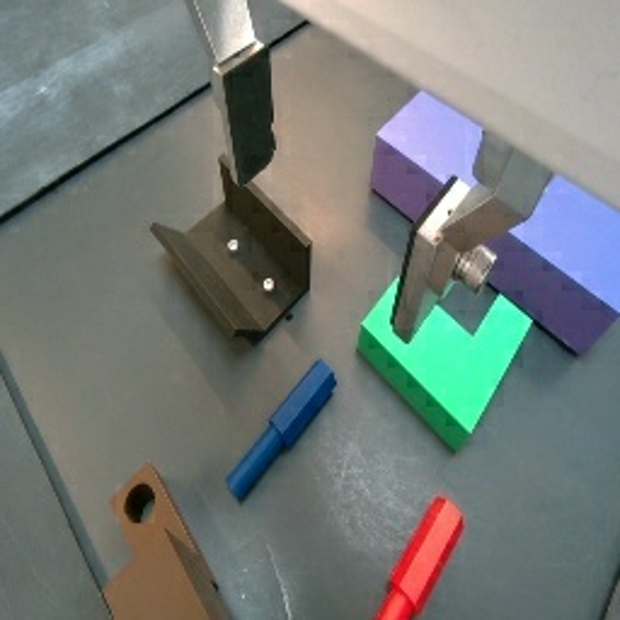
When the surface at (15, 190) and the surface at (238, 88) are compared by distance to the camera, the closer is the surface at (238, 88).
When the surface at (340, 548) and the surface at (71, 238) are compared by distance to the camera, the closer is the surface at (340, 548).
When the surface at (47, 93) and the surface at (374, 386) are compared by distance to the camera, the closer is the surface at (374, 386).
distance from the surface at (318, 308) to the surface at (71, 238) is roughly 25.7 cm
